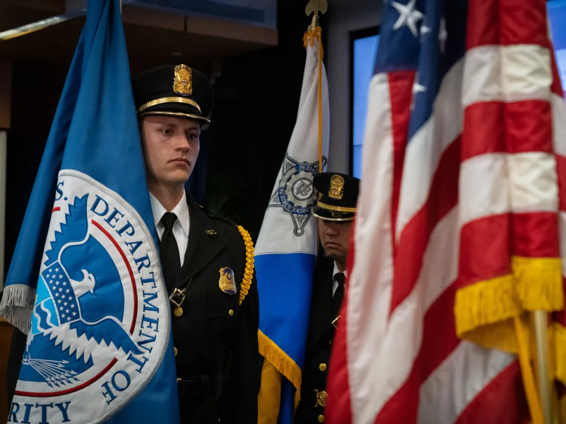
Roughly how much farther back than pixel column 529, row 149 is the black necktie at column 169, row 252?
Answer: 57 cm
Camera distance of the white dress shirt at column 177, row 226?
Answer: 237 cm
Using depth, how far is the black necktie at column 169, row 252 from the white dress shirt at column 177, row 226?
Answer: 8 cm
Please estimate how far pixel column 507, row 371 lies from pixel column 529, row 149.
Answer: 39 cm
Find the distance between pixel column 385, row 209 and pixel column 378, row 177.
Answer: 6 cm
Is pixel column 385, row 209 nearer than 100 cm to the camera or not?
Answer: No
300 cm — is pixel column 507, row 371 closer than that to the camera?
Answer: Yes
